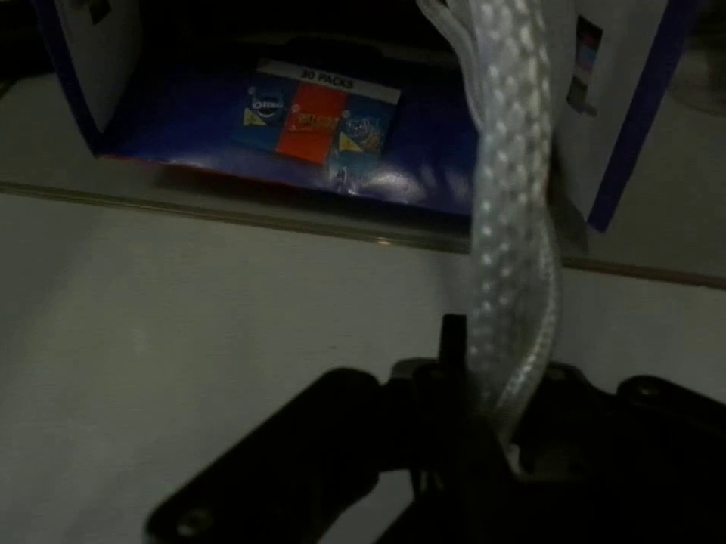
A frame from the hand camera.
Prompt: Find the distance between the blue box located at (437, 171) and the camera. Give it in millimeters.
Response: About 286mm.

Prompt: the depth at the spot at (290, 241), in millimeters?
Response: About 309mm.

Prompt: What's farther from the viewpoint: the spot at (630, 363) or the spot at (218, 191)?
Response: The spot at (218, 191) lies farther out.

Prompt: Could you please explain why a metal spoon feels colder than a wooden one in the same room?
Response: Metal conducts heat away from your hand faster than wood does.

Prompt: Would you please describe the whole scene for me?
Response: This is a dim view over a pale surface, with an open blue snack box at the top. A pale, woven cord or strap hangs down in front of the camera, and dark gripper parts fill the bottom of the picture.

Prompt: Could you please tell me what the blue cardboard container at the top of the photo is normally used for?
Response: Holding packs of snacks

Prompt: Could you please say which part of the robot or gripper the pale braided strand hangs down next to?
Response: The black gripper mechanism

